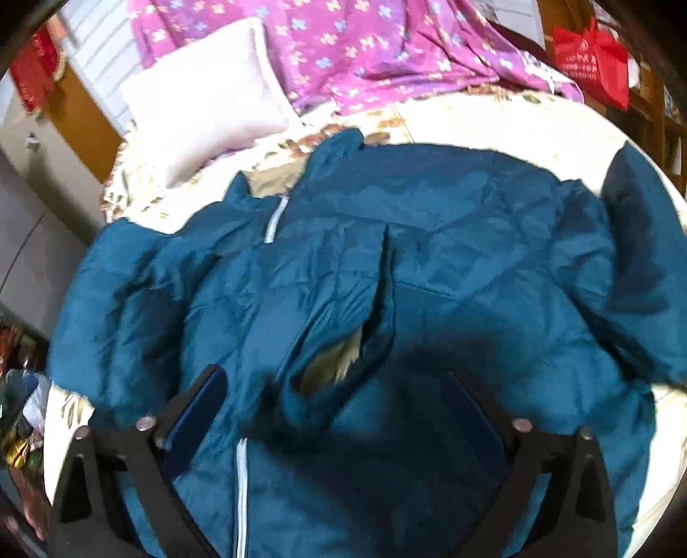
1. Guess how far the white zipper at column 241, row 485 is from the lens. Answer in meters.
0.132 m
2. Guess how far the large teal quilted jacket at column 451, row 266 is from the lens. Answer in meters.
0.161 m
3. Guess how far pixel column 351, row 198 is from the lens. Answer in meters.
0.217 m
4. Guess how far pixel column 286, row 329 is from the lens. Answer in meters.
0.152 m
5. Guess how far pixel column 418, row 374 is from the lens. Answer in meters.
0.136 m
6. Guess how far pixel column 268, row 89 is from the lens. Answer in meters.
0.477 m
